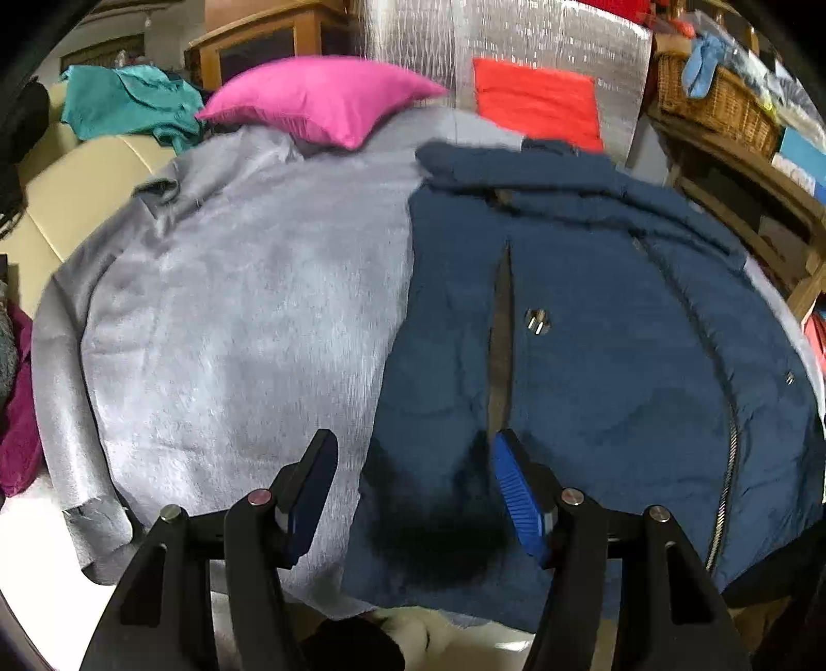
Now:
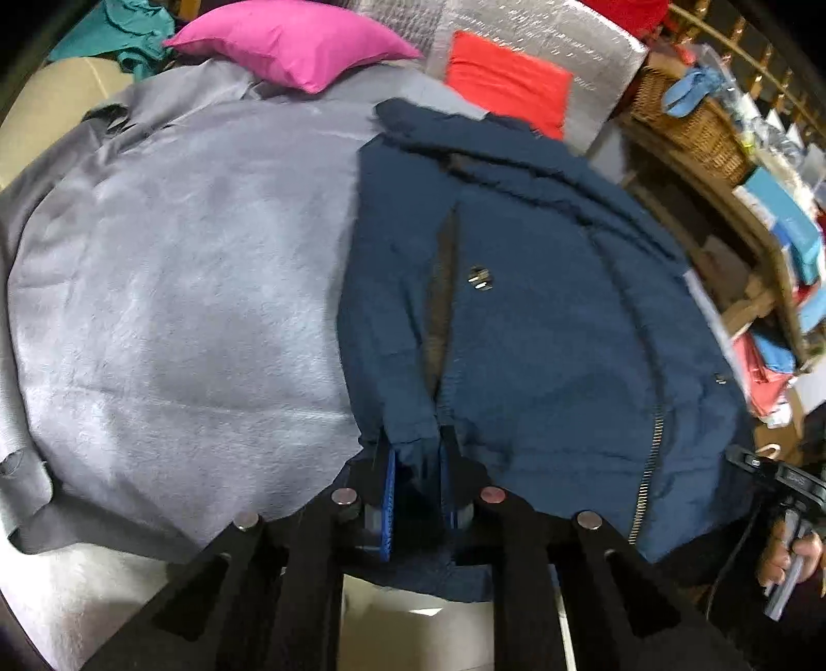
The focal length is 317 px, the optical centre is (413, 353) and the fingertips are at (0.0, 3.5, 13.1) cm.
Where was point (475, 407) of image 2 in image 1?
[543, 450]
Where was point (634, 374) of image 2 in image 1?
[703, 388]
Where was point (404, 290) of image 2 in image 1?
[463, 340]
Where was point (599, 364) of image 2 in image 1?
[666, 384]
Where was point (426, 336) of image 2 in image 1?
[489, 387]
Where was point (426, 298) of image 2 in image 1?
[487, 348]
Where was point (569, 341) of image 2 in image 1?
[634, 366]
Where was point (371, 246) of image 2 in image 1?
[428, 301]
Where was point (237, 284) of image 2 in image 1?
[306, 347]
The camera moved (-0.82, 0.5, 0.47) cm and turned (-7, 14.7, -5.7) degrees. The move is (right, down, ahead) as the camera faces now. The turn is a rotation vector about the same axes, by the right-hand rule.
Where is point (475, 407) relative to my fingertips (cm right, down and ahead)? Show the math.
In image 1: (543, 450)
Lens distortion: too large to triangulate
Depth by eye: about 13.3 cm
Right of the camera = (x - centre x) * depth / focal length = (475 - 413) * 13.3 / 317 = 2.6 cm
Down from the camera = (y - centre y) * depth / focal length = (407 - 353) * 13.3 / 317 = 2.3 cm
From the fingertips = (right, down, depth) - fingertips = (2.6, 2.3, 13.3) - (0.0, 3.5, 13.1) = (2.6, -1.2, 0.2) cm
Between the fingers? maybe
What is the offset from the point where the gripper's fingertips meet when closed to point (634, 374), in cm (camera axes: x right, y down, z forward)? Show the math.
In image 1: (703, 388)
Lens distortion: too large to triangulate
Depth by eye: about 18.1 cm
Right of the camera: about 15.4 cm
Down from the camera: about 1.5 cm
From the fingertips = (right, down, depth) - fingertips = (15.4, 1.5, 18.1) - (0.0, 3.5, 13.1) = (15.4, -2.0, 5.0) cm
Between the fingers? no
